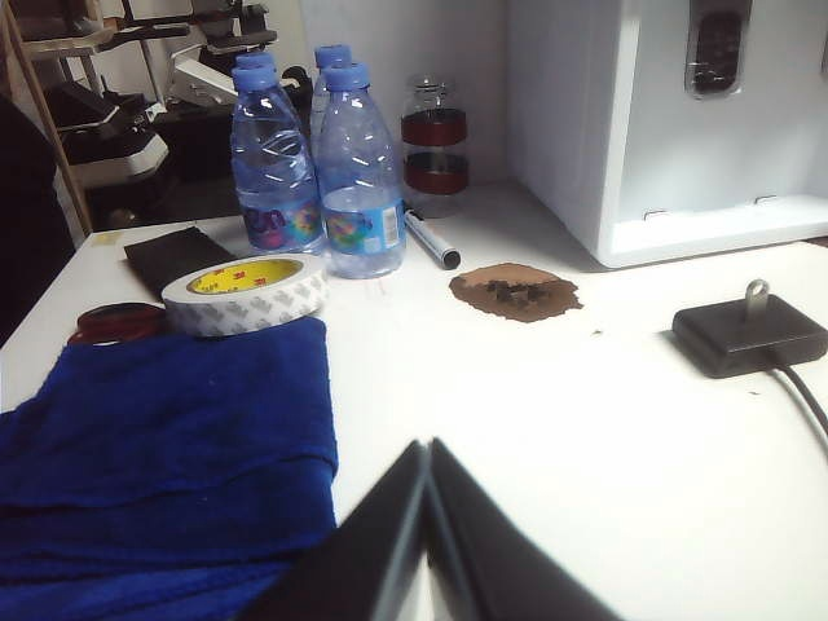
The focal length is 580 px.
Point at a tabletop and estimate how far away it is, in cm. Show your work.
Pixel: (544, 426)
Opposite edges: (334, 402), (801, 402)
Apparent span = 801 − 334 = 467 px
True span ≈ 27.1 cm
Distance from the camera = focal length × true span ÷ apparent span = 580 × 27.1 ÷ 467 = 33.7 cm
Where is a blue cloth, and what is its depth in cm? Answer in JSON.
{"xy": [167, 439], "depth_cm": 32.3}
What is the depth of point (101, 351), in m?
0.394
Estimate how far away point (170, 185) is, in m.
2.778
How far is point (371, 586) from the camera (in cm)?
7.0
